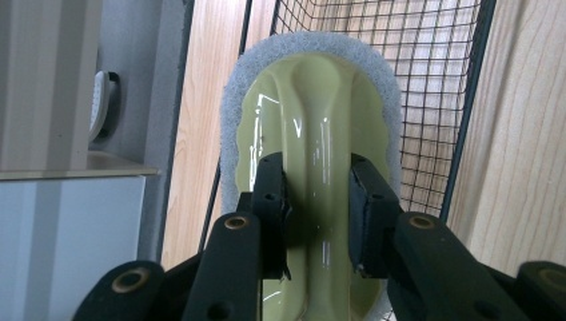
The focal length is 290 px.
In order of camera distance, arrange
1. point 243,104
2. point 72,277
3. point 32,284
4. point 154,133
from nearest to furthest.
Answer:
point 243,104 < point 32,284 < point 72,277 < point 154,133

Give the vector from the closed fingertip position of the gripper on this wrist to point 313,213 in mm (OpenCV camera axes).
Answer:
(0, 9, -24)

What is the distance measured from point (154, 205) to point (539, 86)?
1506 millimetres

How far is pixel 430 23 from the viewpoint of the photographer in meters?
0.24

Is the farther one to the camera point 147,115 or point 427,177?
point 147,115

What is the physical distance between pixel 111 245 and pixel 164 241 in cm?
109.1

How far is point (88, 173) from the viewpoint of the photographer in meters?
1.20

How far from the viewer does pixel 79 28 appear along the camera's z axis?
110.3 centimetres

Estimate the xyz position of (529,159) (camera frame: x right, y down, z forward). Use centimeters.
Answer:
(17.3, -0.1, 20.2)

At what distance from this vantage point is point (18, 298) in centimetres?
108.4

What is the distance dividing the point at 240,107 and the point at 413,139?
17.7cm

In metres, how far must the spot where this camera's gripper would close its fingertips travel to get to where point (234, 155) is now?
0.04

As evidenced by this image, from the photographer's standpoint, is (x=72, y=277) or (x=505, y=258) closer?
(x=505, y=258)

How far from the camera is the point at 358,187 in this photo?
0.273ft

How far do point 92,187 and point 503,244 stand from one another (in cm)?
137.3

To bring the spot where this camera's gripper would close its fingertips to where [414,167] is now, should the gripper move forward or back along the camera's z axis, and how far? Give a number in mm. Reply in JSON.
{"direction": "forward", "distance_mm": 129}

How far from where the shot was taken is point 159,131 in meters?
1.44

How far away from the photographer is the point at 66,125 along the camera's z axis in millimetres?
1125

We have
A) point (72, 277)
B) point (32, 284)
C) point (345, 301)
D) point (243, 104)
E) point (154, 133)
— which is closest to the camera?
point (345, 301)

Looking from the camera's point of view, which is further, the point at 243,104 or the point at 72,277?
the point at 72,277

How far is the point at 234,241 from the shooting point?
0.215 ft

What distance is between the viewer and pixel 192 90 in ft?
1.31

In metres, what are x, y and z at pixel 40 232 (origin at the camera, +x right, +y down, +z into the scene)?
(-0.919, 0.270, 1.089)

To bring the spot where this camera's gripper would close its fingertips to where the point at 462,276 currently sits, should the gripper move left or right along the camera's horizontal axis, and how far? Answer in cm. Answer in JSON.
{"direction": "right", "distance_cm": 2.4}

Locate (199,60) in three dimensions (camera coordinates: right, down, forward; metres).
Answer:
(-0.113, -0.135, 0.392)

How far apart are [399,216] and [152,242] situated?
63.10 inches

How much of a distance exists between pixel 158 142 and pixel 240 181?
145.8 cm
